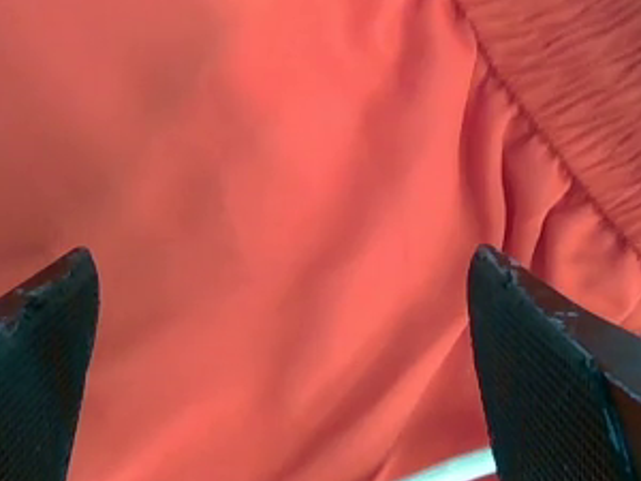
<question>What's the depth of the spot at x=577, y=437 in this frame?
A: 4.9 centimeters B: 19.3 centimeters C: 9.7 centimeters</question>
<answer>C</answer>
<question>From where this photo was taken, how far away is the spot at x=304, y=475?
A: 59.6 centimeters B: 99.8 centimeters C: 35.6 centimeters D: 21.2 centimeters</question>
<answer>D</answer>
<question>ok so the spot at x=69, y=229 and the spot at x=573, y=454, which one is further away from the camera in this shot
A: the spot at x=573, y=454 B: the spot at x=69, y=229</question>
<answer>B</answer>
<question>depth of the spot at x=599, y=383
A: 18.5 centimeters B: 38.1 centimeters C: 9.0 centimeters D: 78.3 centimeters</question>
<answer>C</answer>
